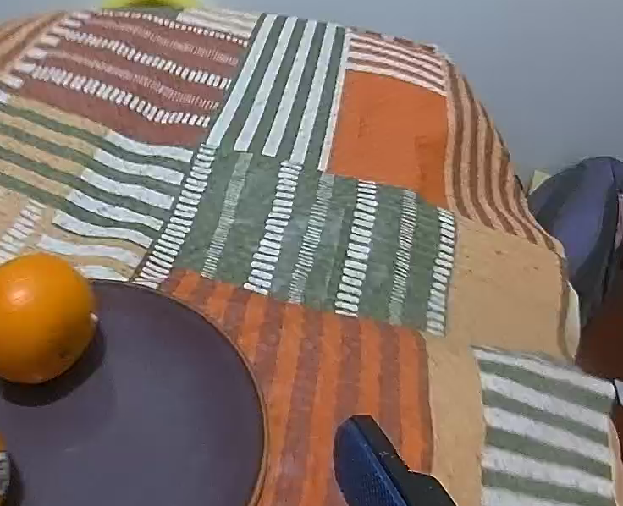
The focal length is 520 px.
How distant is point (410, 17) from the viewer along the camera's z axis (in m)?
1.186

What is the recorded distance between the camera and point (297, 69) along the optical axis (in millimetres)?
524

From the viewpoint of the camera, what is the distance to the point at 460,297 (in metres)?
0.399

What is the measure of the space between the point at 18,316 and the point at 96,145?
0.228 metres

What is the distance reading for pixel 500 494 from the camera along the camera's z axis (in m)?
0.251

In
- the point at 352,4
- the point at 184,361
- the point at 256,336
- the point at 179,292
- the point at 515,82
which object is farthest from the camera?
the point at 515,82

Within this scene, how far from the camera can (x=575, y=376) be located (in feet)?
1.073

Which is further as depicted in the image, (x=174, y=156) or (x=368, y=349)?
(x=174, y=156)

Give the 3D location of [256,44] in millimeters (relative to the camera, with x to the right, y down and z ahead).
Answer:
(-49, -226, 537)

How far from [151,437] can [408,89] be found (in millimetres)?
451

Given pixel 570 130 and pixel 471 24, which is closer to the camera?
pixel 471 24

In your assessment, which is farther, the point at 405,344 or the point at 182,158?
the point at 182,158

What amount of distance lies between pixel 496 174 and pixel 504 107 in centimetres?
90.4

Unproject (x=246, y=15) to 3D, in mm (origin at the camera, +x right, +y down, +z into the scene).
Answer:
(-61, -280, 572)

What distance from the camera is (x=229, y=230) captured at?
38.6 cm

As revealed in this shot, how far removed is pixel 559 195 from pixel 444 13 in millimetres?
531

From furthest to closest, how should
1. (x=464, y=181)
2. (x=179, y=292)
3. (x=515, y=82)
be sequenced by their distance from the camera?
(x=515, y=82)
(x=464, y=181)
(x=179, y=292)

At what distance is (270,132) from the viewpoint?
0.453 metres

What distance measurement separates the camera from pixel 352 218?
40.2cm

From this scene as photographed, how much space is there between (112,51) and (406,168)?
0.987 ft

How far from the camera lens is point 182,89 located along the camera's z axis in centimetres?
47.3

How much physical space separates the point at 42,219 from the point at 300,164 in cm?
20.8

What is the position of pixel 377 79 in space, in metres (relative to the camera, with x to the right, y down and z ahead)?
(0.080, -0.185, 0.544)
